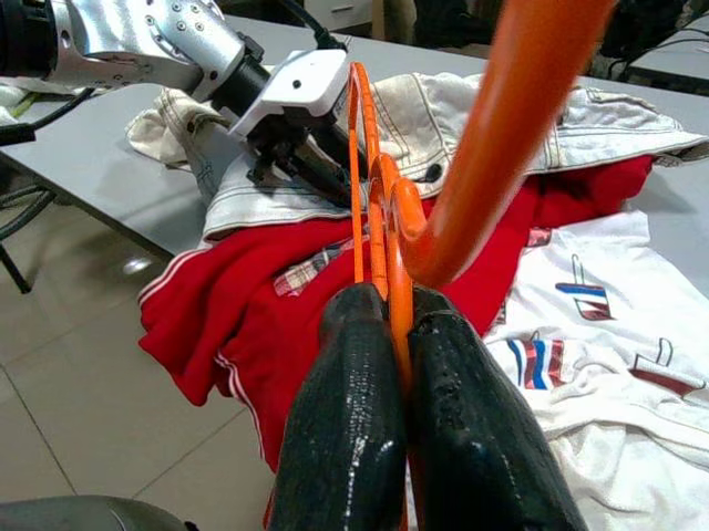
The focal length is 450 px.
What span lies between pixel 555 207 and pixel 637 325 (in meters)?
0.121

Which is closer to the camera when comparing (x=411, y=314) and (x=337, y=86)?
(x=411, y=314)

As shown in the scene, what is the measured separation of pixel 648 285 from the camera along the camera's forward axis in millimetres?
329

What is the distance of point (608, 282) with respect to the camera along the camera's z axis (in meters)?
0.331

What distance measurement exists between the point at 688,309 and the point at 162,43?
0.395 meters

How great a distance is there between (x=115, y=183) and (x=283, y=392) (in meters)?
0.317

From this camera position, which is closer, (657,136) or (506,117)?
(506,117)

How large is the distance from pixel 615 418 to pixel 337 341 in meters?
0.242

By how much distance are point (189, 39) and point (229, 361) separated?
218 mm

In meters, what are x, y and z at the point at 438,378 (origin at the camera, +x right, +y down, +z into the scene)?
(0.012, 0.017, 0.062)

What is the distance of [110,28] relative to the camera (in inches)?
10.60

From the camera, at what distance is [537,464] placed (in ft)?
0.181

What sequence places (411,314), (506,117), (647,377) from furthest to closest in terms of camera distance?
(647,377)
(411,314)
(506,117)

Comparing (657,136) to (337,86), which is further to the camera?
(657,136)

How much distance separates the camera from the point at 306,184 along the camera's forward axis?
35.7 cm

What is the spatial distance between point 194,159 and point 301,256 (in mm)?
141

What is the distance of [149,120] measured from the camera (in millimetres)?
511

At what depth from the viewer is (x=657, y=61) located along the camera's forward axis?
2.639 ft

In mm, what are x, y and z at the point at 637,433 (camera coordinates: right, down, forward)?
(157, 96, 245)

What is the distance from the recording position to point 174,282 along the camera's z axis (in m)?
0.334

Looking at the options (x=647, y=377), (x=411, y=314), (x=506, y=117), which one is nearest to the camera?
(x=506, y=117)

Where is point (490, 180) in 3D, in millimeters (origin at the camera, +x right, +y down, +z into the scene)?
(16, -9, 51)

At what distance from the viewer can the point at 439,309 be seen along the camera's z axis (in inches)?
2.97
